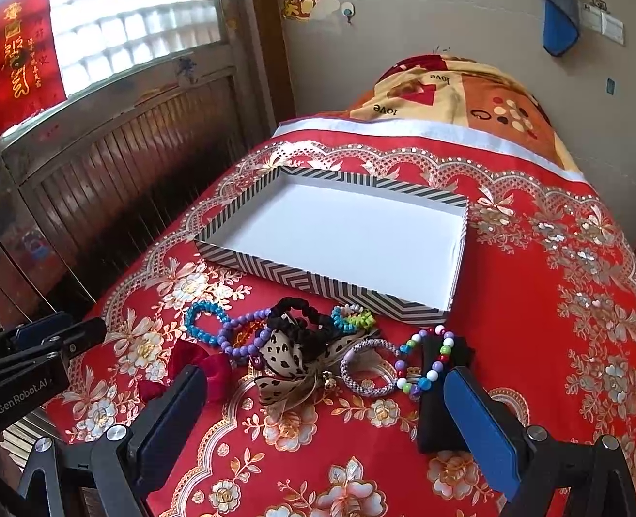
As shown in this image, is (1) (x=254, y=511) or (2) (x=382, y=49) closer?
(1) (x=254, y=511)

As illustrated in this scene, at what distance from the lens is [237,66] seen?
705mm

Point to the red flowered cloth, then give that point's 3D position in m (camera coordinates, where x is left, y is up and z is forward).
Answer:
(536, 331), at (-0.245, -0.075, 0.261)

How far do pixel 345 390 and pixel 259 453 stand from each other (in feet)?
0.31

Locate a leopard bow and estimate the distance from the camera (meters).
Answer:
[287, 355], 0.243 meters

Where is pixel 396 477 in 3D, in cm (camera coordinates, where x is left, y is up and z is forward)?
(-6.3, -17.2, 18.4)

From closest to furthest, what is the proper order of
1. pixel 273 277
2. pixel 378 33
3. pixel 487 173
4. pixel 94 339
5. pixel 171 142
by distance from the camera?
pixel 94 339 → pixel 273 277 → pixel 487 173 → pixel 171 142 → pixel 378 33

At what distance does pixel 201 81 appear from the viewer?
611 mm

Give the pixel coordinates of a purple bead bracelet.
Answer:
(246, 336)

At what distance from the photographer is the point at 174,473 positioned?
196mm

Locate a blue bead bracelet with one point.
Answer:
(202, 326)

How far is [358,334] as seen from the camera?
11.05 inches

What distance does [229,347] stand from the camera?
279 mm

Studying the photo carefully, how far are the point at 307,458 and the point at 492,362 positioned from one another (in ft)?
0.65

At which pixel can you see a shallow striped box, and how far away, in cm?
(318,281), 31.1 cm

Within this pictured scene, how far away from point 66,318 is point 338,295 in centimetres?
26.9

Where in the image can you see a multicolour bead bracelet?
(425, 360)

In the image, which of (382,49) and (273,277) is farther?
(382,49)

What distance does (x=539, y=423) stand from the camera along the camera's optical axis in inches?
7.43

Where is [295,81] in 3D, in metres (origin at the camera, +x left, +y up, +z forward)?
(0.078, 0.608, 0.891)

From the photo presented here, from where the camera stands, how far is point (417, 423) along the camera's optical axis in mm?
217

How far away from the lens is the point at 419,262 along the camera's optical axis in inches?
14.07

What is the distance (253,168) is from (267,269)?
34.8cm
